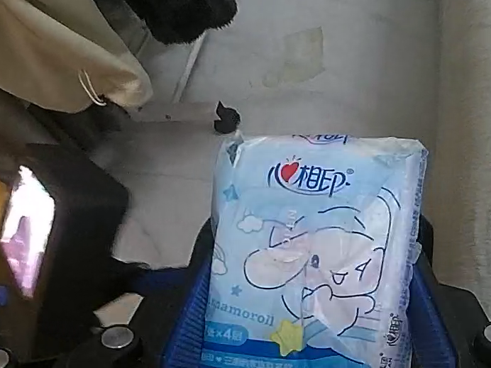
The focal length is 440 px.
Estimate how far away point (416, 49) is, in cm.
80.1
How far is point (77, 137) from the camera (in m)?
0.794
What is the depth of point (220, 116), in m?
0.778
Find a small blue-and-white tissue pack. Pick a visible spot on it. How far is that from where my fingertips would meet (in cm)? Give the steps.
Where the fingertips would meet: pixel (311, 258), depth: about 12.9 cm
Small blue-and-white tissue pack: pixel (314, 218), depth: about 10.5 cm
Forward = object depth - fingertip depth = 10.5 - 12.9 = -2.4 cm
Right of the fingertips: about 0.1 cm
Down from the fingertips: about -1.7 cm
Distance = sqrt(forward^2 + right^2 + down^2) = sqrt((-2.4)^2 + 0.1^2 + (-1.7)^2) = 2.9 cm
